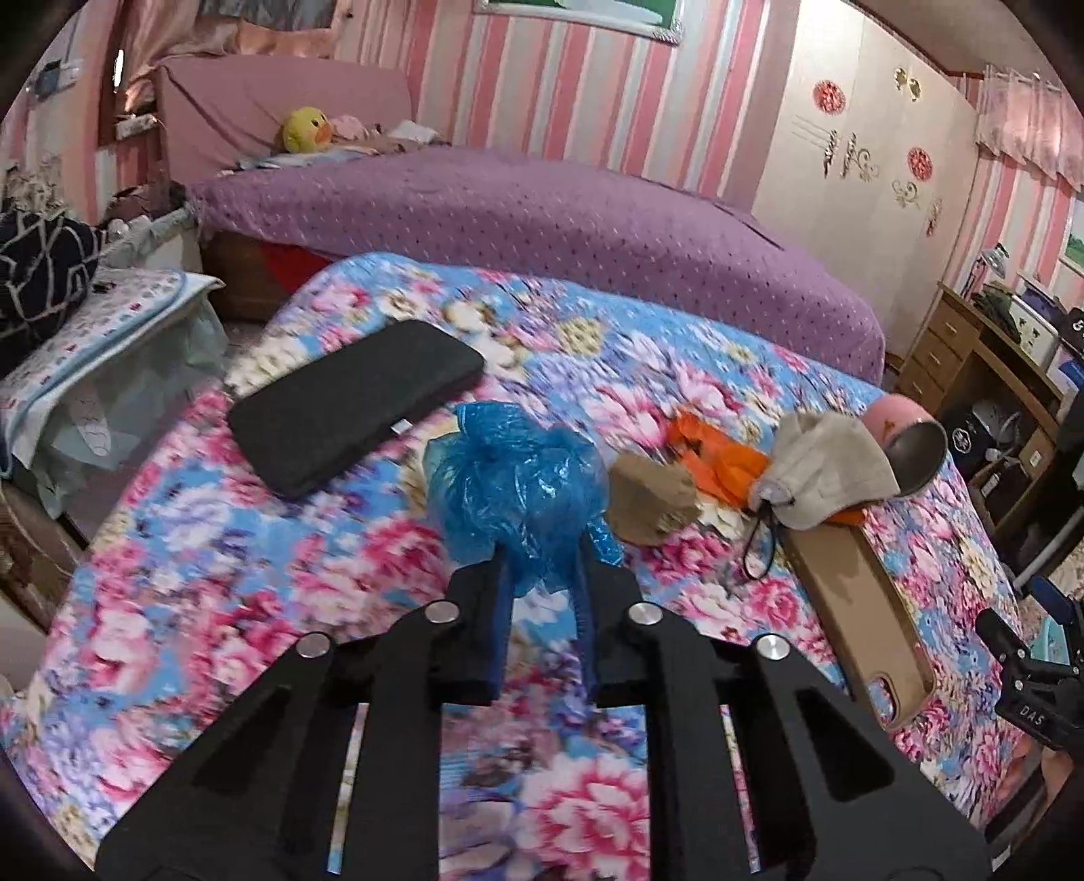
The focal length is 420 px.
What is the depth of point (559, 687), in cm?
13.8
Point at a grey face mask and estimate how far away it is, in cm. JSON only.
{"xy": [829, 470], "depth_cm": 19.9}
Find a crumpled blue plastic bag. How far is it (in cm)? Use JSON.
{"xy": [517, 484], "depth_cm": 11.6}
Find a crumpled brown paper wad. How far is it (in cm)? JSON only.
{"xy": [654, 498], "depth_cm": 17.1}
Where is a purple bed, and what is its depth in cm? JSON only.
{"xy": [542, 224], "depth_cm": 82.1}
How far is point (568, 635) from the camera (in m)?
0.156
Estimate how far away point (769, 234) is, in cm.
130.3
